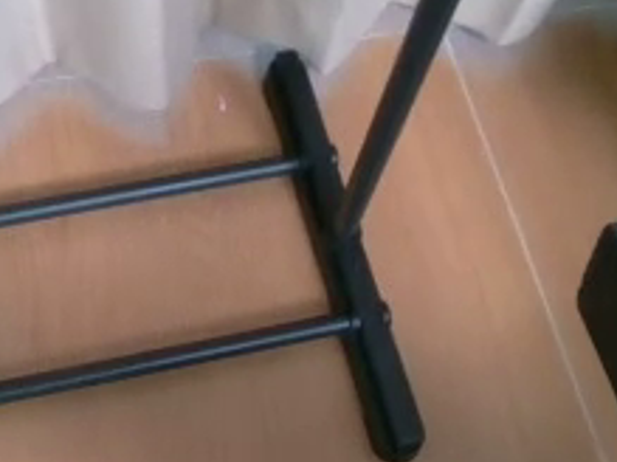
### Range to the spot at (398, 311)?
0.853 metres

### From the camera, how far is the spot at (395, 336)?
0.843 metres

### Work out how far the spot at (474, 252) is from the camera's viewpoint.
0.894 metres

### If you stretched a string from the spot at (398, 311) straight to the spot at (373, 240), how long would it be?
0.074 metres

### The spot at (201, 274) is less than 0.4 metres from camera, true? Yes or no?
No

